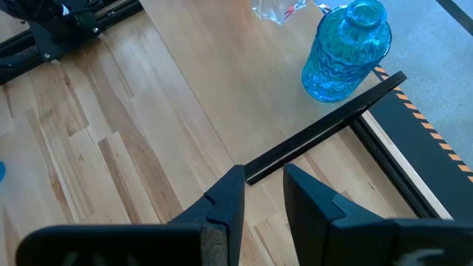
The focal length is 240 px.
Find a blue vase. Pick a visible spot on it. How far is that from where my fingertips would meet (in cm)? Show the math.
Where the fingertips would meet: pixel (264, 174), depth ≈ 10.9 cm
Blue vase: pixel (352, 41), depth ≈ 19.1 cm
Forward = object depth - fingertip depth = 19.1 - 10.9 = 8.2 cm
Right of the fingertips ≈ 7.8 cm
Down from the fingertips ≈ -9.3 cm
Straight-line distance = √(forward² + right² + down²) = √(8.2² + 7.8² + (-9.3)²) = 14.6 cm
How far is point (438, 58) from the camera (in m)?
1.306
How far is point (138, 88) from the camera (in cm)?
46.7
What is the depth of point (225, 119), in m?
0.285
